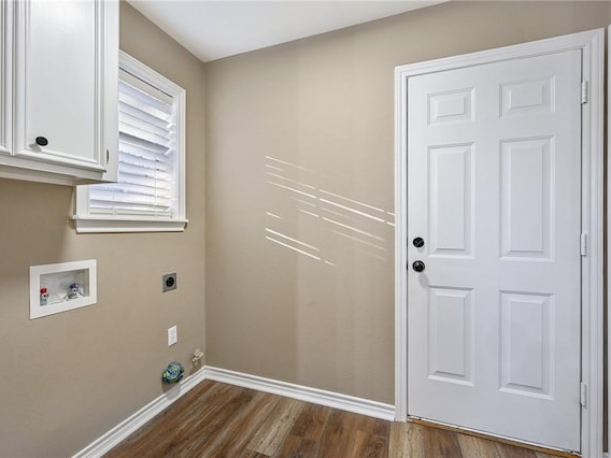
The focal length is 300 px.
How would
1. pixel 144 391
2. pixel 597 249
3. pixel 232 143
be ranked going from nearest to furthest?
1. pixel 597 249
2. pixel 144 391
3. pixel 232 143

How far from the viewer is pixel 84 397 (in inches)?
60.5

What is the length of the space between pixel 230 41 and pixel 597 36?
6.73 ft

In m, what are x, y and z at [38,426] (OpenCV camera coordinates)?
(-1.18, 0.87, 1.35)

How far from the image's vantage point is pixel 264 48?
217 cm

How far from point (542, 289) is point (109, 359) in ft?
7.63

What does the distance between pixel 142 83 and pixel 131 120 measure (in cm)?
25

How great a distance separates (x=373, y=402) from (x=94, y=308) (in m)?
1.69

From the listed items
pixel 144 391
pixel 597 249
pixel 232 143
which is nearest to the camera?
pixel 597 249

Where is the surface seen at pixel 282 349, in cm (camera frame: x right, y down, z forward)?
(-16, 85, 214)

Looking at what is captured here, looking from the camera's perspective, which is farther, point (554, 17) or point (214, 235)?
point (214, 235)

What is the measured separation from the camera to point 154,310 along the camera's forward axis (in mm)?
1939

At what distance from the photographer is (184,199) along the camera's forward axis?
2.18 meters

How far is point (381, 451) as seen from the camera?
63.0 inches

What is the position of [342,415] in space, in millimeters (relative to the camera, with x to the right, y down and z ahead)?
(231, 1161, 1898)

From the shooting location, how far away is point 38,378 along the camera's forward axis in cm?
135

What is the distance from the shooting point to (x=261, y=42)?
2.11 meters

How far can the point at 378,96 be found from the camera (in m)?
1.87

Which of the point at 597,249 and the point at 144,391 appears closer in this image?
the point at 597,249

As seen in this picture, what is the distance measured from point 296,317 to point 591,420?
63.6 inches

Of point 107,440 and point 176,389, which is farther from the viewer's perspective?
point 176,389

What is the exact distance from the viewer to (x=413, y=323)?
180 centimetres

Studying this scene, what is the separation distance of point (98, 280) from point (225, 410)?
1.12 meters
